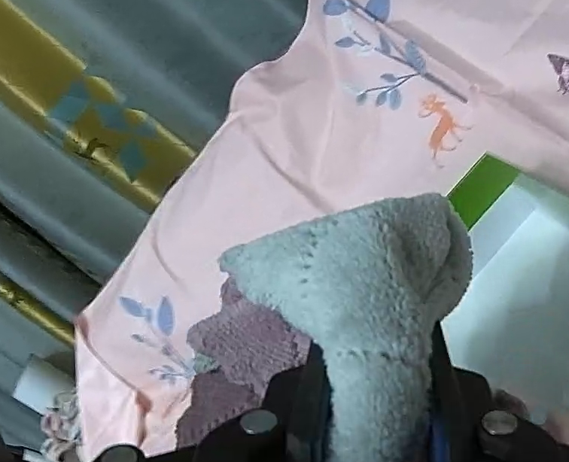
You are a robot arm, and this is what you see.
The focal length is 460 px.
how far the surface at 300,161 from the surface at 315,9
I need it in centimeters. Answer in JSON. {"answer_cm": 21.6}
how far the surface at 65,445 from the surface at 15,53
I need it in centimeters. Answer in JSON. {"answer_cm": 89.4}
how far the surface at 104,268 from the surface at 119,441
I need it in centimeters. Answer in JSON. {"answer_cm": 52.8}
Depth to the surface at 315,9, please. I need it in centimeters. Answer in JSON. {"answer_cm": 58.9}
The surface at 104,268 or the surface at 119,441: which one is farther away from the camera? Answer in JSON. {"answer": "surface at 104,268"}
Find the depth of the surface at 300,161. I need it in centimeters. Answer in JSON. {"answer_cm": 59.0}
